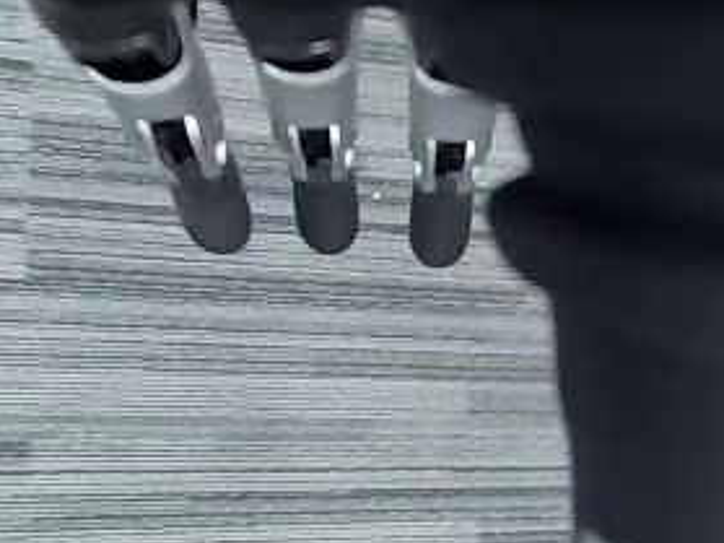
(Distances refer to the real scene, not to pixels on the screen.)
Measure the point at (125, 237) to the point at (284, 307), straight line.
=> 4.4 inches.
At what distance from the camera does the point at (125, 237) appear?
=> 21.7 inches.
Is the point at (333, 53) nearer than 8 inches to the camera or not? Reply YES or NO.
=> YES.
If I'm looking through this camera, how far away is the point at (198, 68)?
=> 4.4 inches.
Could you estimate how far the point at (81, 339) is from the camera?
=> 20.8 inches.
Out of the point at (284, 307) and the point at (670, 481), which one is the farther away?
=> The point at (284, 307).
